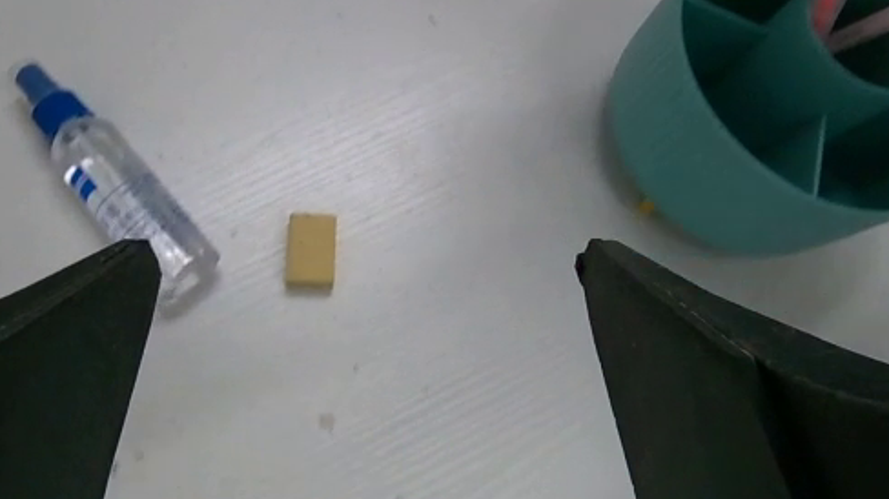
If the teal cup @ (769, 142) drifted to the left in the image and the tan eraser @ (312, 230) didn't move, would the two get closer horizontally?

yes

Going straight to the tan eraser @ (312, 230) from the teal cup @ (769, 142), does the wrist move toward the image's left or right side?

left

